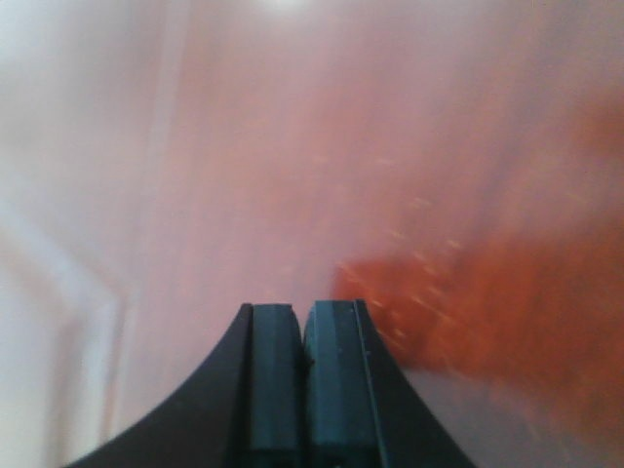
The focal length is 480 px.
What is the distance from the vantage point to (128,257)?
211mm

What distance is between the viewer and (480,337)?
11.4 cm

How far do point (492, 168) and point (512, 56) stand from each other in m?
0.02

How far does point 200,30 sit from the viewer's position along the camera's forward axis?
15.8 cm

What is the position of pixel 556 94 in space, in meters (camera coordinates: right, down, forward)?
(0.049, -0.023, 0.095)

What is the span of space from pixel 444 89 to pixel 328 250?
0.06 meters

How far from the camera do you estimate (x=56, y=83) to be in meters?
0.22

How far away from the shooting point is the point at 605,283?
93 millimetres

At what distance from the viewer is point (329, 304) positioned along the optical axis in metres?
0.11

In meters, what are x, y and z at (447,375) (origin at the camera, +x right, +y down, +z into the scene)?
(0.037, 0.041, 0.123)

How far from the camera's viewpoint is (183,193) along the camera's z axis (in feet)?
0.59

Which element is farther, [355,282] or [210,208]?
[210,208]

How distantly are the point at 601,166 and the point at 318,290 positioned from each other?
82 millimetres

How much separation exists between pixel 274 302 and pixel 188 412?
8.8 cm

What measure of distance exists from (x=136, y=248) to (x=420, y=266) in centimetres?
13.2

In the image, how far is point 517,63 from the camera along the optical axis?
3.83 inches

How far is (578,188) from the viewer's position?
0.09 meters

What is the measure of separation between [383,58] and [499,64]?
0.03 meters

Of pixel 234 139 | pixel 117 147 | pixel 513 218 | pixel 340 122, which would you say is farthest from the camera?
pixel 117 147

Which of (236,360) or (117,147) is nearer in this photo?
(236,360)

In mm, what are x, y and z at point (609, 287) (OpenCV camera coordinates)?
(59, 14, 93)

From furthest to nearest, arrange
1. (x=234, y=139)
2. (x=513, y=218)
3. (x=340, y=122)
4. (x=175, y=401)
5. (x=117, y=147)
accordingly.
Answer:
(x=117, y=147), (x=234, y=139), (x=340, y=122), (x=513, y=218), (x=175, y=401)

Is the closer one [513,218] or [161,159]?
[513,218]
